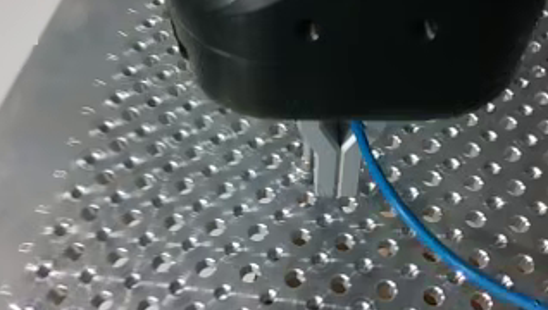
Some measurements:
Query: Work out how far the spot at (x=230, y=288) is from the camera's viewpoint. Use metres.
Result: Approx. 0.230 metres
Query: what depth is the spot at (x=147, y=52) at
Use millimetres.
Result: Approx. 311 millimetres
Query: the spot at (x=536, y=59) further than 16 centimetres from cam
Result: Yes
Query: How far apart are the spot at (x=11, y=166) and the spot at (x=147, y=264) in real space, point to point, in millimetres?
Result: Approx. 92 millimetres
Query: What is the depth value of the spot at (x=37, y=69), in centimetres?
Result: Approx. 30.7 centimetres
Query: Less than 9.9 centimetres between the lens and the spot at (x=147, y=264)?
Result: No
